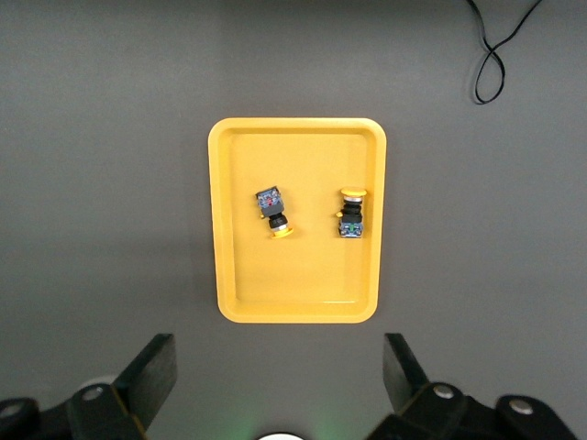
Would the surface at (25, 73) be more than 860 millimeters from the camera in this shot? no
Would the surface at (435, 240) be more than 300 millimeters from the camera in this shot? yes
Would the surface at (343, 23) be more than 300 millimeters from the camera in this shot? yes
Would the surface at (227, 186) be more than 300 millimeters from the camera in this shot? yes
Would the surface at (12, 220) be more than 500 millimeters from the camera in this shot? yes
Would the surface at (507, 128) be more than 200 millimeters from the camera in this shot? yes
